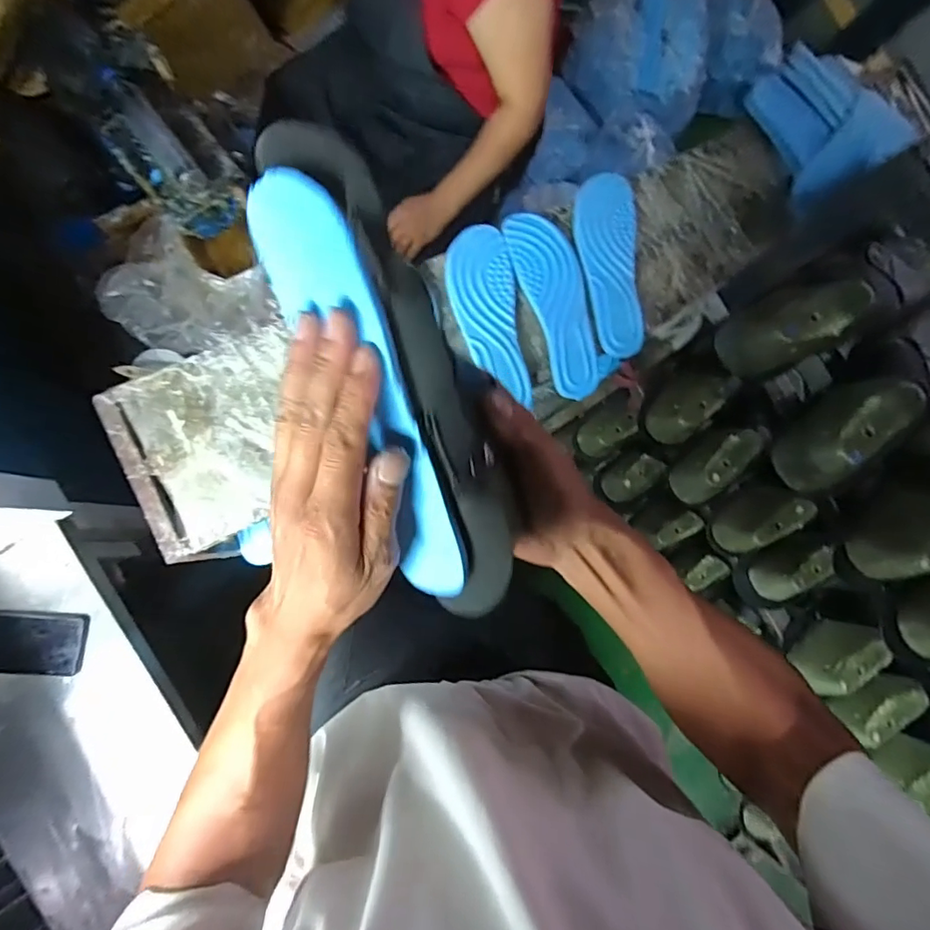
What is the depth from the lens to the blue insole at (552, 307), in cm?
65.2
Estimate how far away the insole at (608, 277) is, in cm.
67.3
